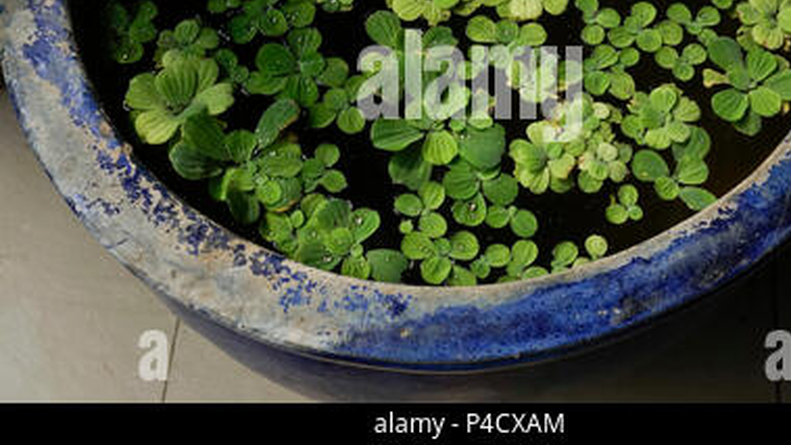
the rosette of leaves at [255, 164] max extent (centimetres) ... 11.7
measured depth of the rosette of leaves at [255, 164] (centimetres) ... 103.4
